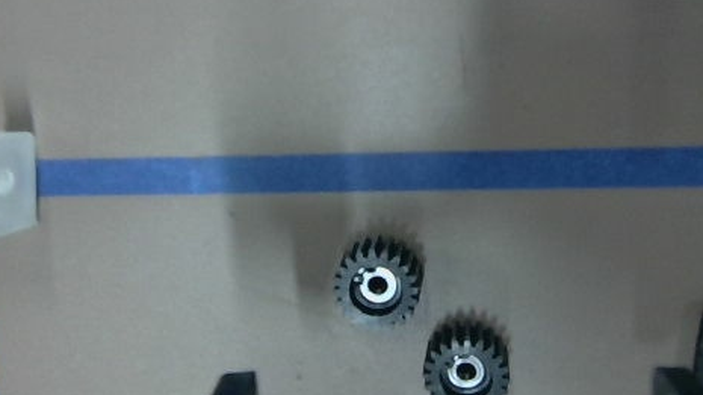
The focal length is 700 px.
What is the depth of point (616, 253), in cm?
17.4
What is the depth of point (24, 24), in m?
0.18
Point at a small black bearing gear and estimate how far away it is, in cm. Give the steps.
Location: (378, 283)
Opposite edges: (334, 279), (422, 279)
Size in the image = 422 − 334 = 88 px
Actual size ≈ 2.2 cm
Depth = focal length × actual size ÷ size in the image = 700 × 2.2 ÷ 88 = 17.5 cm
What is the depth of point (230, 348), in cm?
19.0
